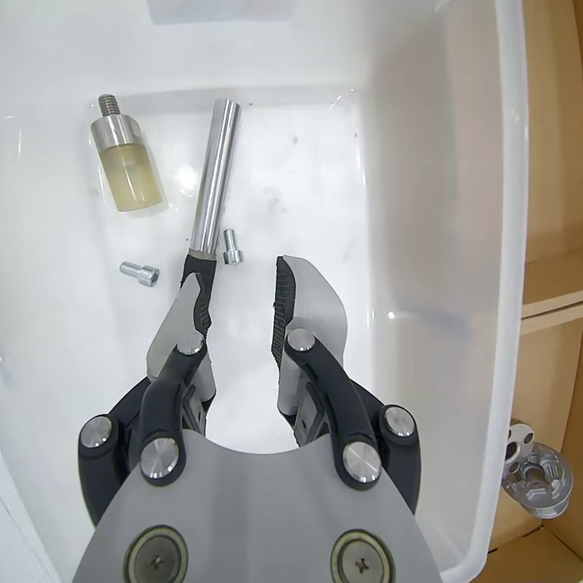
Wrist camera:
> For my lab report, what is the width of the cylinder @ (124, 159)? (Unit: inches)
about 1.0 in
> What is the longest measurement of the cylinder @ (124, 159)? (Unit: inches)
about 2.5 in
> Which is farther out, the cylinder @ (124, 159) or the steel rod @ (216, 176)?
the steel rod
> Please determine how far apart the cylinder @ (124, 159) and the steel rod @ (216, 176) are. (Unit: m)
about 0.049 m
